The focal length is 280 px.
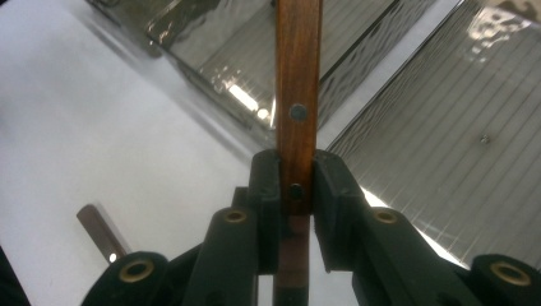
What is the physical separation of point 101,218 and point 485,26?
0.407 m

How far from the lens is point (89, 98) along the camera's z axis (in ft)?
1.037

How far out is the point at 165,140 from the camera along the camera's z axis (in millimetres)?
280

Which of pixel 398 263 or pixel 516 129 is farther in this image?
pixel 516 129

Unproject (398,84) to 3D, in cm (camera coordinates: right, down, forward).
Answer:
(11.9, -6.3, 25.6)

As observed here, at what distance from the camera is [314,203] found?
86 millimetres

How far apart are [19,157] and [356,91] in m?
0.366

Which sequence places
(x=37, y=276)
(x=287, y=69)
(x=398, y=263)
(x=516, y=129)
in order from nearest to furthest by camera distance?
(x=398, y=263), (x=287, y=69), (x=516, y=129), (x=37, y=276)

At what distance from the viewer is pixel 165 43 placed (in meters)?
0.251

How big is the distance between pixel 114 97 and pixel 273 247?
310mm

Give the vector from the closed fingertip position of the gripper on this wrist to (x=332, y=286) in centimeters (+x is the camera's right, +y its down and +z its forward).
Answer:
(3.9, 9.5, 9.9)

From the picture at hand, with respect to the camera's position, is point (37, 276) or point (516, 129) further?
point (37, 276)

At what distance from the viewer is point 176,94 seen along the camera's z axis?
0.298 m

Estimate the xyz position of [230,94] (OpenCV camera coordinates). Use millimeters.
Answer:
(-41, -60, 285)

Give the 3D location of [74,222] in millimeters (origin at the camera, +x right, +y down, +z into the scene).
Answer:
(-189, 67, 266)

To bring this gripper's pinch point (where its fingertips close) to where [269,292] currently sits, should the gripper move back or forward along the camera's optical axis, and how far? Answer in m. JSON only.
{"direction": "forward", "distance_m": 0.104}

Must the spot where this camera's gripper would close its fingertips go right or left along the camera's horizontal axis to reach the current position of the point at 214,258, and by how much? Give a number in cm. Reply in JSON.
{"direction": "left", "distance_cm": 2.0}

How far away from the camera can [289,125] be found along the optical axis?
0.079 m

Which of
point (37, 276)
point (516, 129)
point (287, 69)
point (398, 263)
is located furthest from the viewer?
point (37, 276)

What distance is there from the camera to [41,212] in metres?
0.275

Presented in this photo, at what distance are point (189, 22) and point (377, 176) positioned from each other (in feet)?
0.720

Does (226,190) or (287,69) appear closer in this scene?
(287,69)

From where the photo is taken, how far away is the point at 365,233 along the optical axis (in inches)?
2.57

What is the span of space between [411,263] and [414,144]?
0.691 ft

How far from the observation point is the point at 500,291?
0.161 ft

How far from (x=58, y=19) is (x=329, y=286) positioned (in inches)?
18.29

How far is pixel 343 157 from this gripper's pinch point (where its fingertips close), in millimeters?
142
